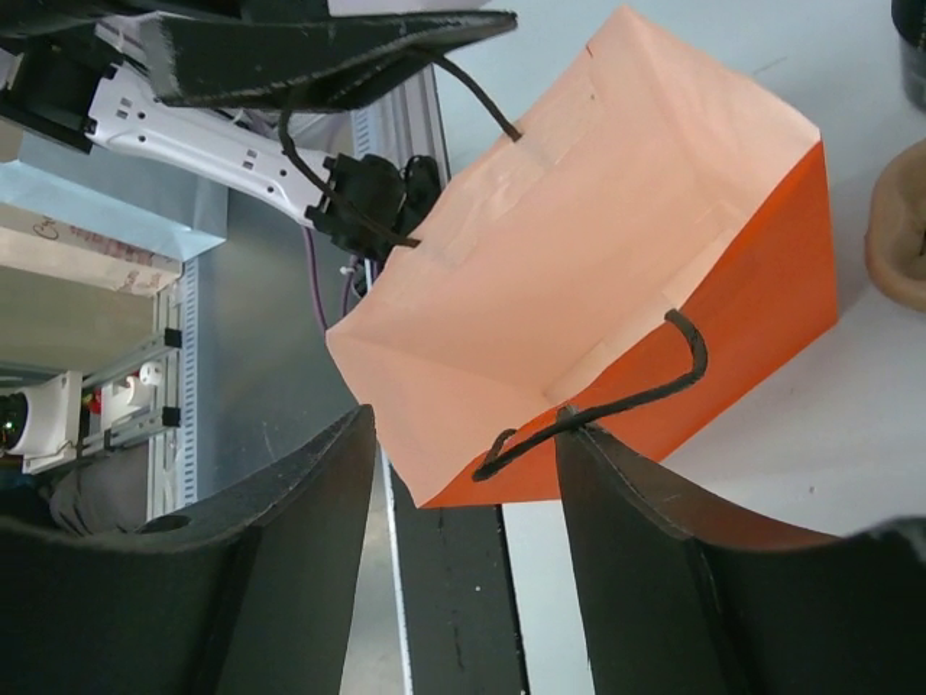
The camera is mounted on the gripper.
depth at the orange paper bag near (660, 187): 32.4 centimetres
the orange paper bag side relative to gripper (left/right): Right
